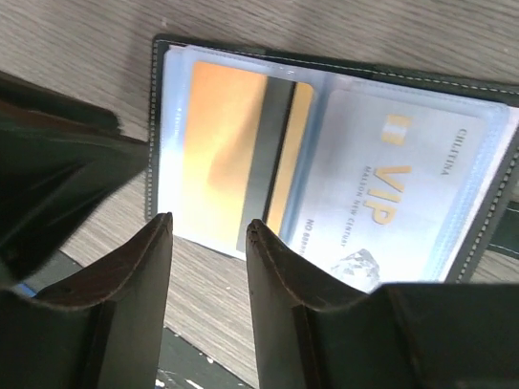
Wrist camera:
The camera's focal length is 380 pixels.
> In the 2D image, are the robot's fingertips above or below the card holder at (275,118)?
below
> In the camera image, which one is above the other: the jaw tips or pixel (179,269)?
the jaw tips
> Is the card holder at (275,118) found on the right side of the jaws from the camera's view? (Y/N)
Y
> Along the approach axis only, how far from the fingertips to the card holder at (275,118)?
4 centimetres
